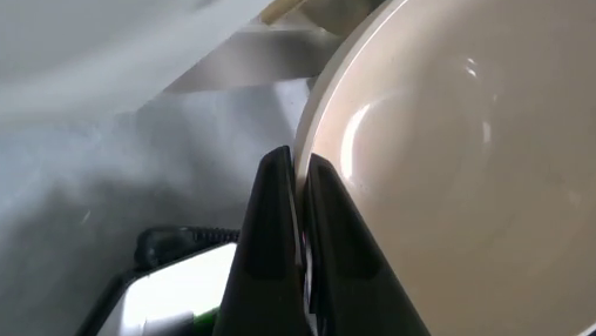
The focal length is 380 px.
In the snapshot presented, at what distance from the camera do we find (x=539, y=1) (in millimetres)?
145

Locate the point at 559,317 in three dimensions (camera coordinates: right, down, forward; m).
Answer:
(0.114, 0.066, 0.172)

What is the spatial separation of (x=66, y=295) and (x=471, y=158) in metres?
0.701

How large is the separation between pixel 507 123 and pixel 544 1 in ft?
0.174

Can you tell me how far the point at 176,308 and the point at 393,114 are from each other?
1.516 ft

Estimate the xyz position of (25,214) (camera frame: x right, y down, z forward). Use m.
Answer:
(-0.452, 0.076, 0.591)

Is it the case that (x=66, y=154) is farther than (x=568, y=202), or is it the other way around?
(x=66, y=154)

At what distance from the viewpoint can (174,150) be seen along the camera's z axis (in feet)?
2.481

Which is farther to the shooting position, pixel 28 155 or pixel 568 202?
pixel 28 155

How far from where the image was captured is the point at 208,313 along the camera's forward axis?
1.769 feet

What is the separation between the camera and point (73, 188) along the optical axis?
638 mm

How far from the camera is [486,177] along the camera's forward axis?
185mm

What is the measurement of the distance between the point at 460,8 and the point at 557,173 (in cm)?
9.8

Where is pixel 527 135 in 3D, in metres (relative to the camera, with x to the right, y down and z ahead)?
(0.104, -0.014, 0.181)

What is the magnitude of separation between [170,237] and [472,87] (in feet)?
1.579

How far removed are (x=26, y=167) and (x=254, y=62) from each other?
414 millimetres

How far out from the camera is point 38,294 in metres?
0.601

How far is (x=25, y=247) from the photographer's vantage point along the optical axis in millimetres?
589

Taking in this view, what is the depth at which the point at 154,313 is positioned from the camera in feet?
1.609

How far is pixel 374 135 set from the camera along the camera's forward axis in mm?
159

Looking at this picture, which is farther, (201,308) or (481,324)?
(201,308)
